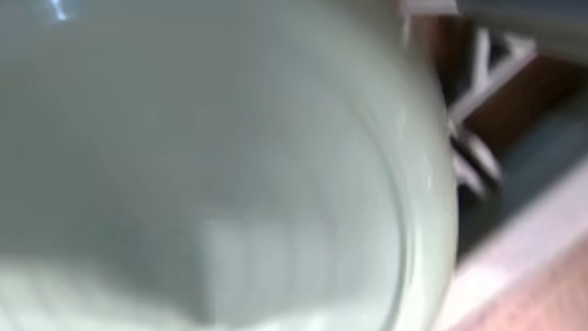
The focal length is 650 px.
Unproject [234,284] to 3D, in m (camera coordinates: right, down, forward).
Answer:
(-0.012, 0.023, 0.123)

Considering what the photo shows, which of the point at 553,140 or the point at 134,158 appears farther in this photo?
the point at 553,140

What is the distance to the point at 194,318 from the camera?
0.124 metres

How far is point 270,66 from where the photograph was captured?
11.3 centimetres

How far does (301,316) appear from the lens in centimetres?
12.5

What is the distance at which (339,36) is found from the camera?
0.376 ft

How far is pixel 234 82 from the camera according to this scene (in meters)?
0.114

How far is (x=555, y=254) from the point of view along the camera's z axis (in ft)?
0.599

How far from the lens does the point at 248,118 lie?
115 millimetres

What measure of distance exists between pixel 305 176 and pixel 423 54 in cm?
8.6

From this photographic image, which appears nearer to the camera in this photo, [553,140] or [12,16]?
[12,16]

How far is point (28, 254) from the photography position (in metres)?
0.121

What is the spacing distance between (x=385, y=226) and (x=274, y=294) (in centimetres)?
2.5

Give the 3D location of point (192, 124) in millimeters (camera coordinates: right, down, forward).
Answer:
(-18, -7, 115)

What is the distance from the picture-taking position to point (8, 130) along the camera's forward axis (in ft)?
0.380

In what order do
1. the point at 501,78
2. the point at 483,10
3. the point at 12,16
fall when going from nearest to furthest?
the point at 12,16 → the point at 483,10 → the point at 501,78

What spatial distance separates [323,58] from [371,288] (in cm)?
4.4

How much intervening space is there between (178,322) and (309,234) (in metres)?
0.031

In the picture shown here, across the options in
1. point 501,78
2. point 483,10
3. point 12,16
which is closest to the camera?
point 12,16

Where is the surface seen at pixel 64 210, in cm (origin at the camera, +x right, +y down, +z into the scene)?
(-4.4, 0.9, 11.9)

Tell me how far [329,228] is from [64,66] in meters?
0.057

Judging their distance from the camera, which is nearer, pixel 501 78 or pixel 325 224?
pixel 325 224
